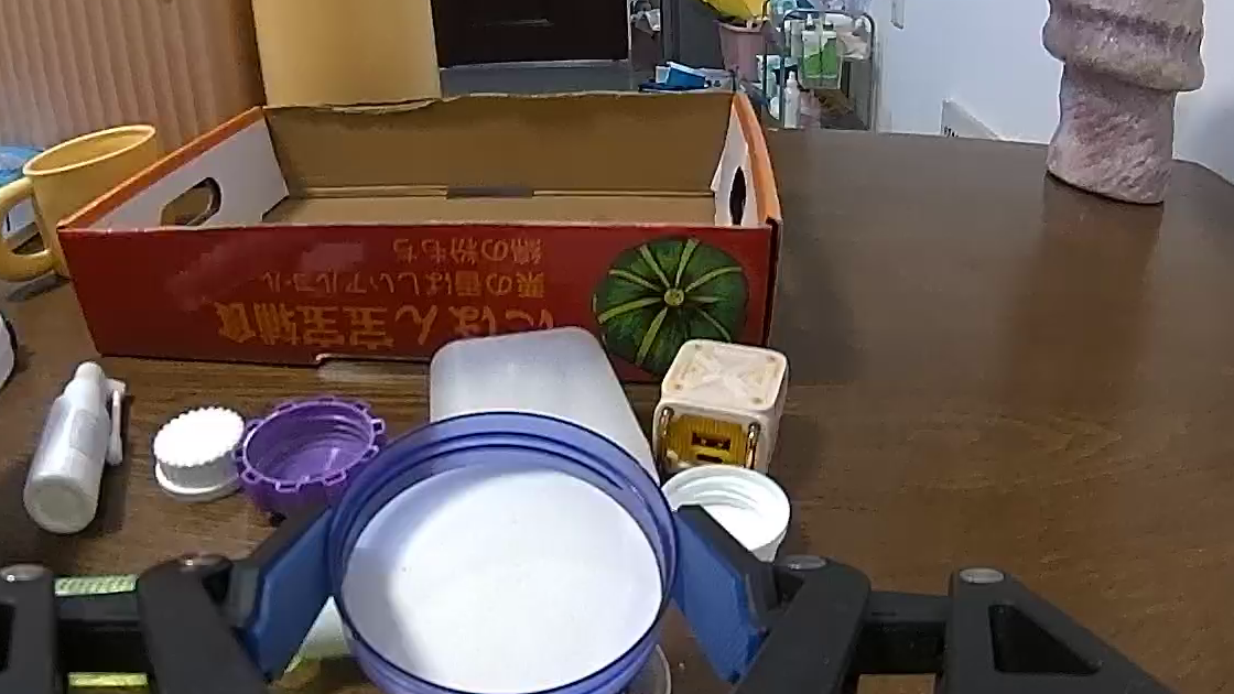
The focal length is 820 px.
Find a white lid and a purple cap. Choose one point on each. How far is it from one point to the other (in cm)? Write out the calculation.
White lid: pixel (198, 446), depth: about 28.7 cm
Purple cap: pixel (302, 451), depth: about 28.2 cm
Difference across the image: about 4.1 cm
Depth difference = 28.7 - 28.2 = 0.5 cm
Total distance = sqrt(difference across the image^2 + depth difference^2) = sqrt(4.1^2 + 0.5^2) = 4.1 cm
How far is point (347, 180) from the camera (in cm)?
55.8
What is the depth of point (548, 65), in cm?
457.7
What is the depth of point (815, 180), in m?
0.537
